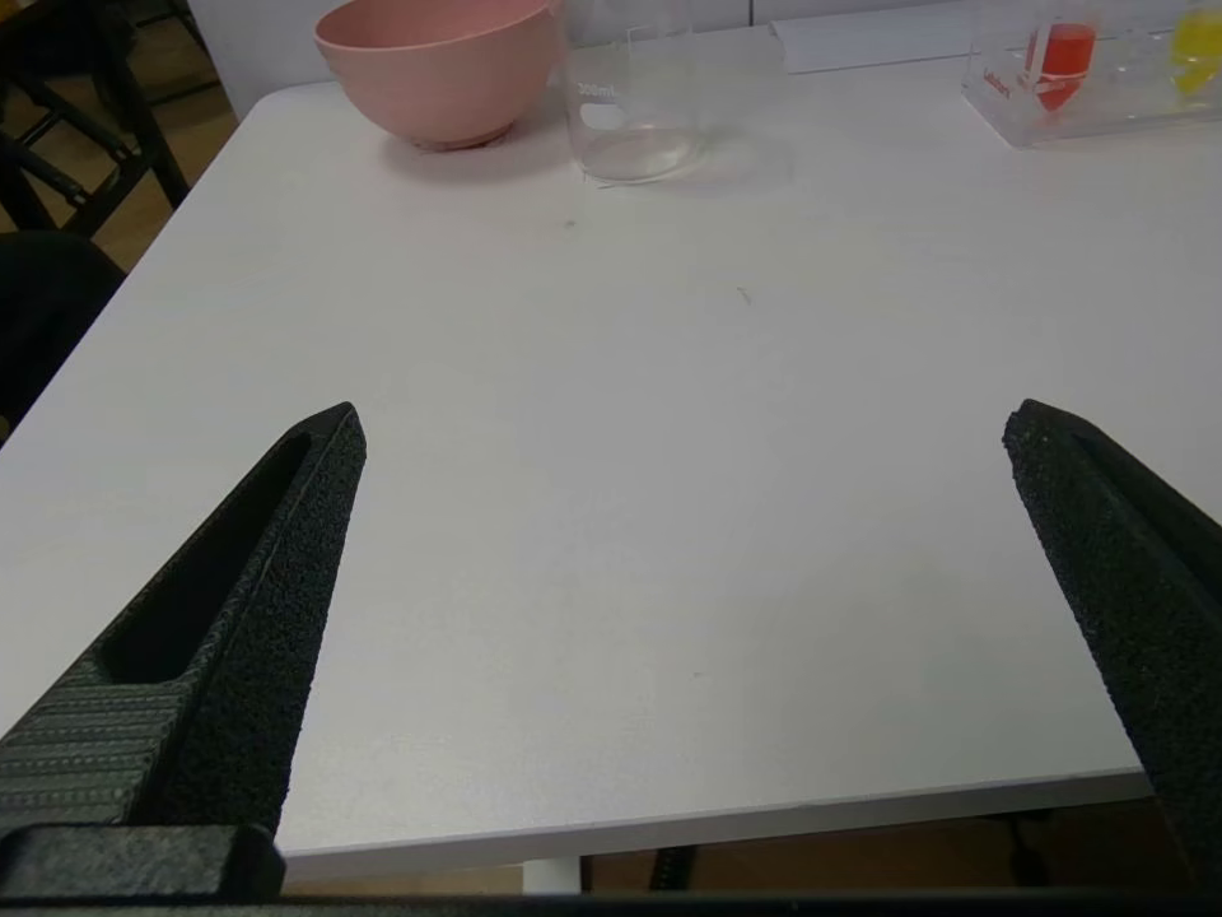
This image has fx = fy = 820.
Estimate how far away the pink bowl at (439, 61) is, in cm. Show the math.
True size ≈ 12.3 cm
Edges: (335, 74), (547, 74)
Size in the image = 547 - 335 = 212 px
Distance = focal length · true size / size in the image = 820 · 12.3 / 212 = 47.6 cm
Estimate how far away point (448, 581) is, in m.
0.27
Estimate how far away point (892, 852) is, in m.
0.21
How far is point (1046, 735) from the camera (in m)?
0.21
